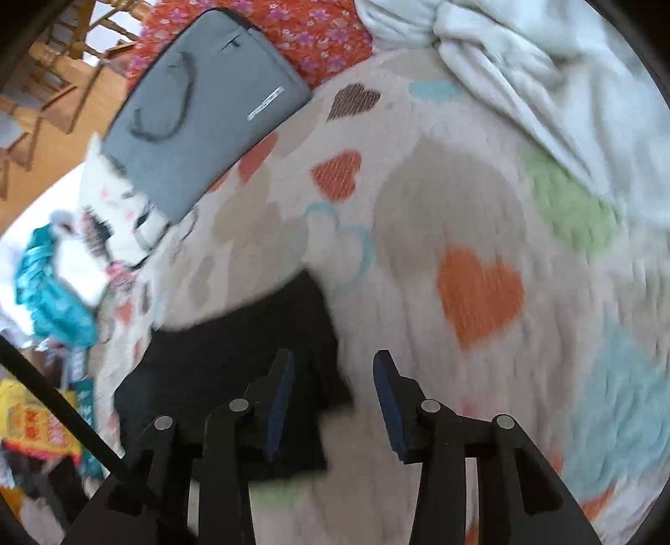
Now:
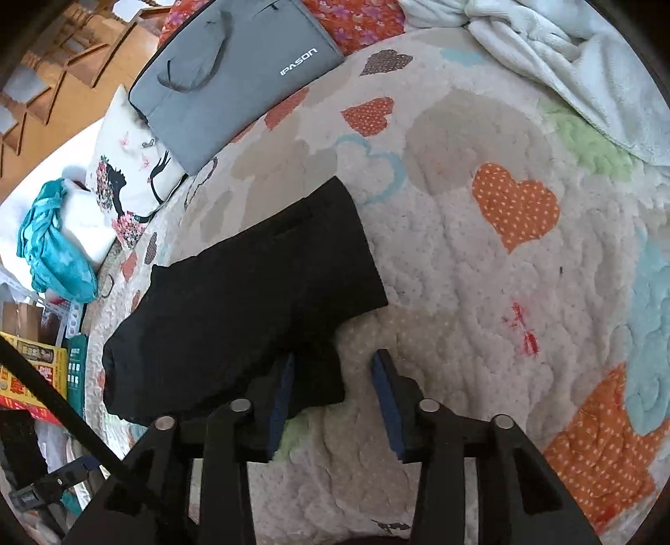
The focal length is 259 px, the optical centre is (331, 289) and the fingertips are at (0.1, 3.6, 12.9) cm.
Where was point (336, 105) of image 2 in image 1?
[305, 160]
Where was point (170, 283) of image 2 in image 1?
[169, 348]
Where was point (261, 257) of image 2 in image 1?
[247, 335]
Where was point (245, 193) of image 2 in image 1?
[226, 262]
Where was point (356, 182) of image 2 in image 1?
[327, 265]
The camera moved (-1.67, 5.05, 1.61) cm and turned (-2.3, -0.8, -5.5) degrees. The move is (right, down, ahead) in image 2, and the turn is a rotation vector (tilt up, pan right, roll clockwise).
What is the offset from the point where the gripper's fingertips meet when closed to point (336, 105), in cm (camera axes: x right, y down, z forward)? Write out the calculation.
Match in image 1: (305, 160)
Lens distortion: too large to triangulate
Depth ≈ 23.3 cm
Right of the camera ≈ 0.5 cm
Down from the camera ≈ -20.3 cm
From the fingertips = (right, down, depth) - fingertips = (0.5, -20.3, 23.3) - (0.1, 3.6, 12.9) = (0.4, -23.9, 10.4) cm
If I closed now, would that point be between the fingertips? no
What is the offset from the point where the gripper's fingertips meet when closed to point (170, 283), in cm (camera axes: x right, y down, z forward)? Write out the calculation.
Match in image 1: (169, 348)
Lens distortion: too large to triangulate
Depth ≈ 25.9 cm
Right of the camera ≈ -18.7 cm
Down from the camera ≈ -0.7 cm
From the fingertips = (right, down, depth) - fingertips = (-18.7, -0.7, 25.9) - (0.1, 3.6, 12.9) = (-18.8, -4.3, 13.0) cm
If I closed now, would that point be between the fingertips? no
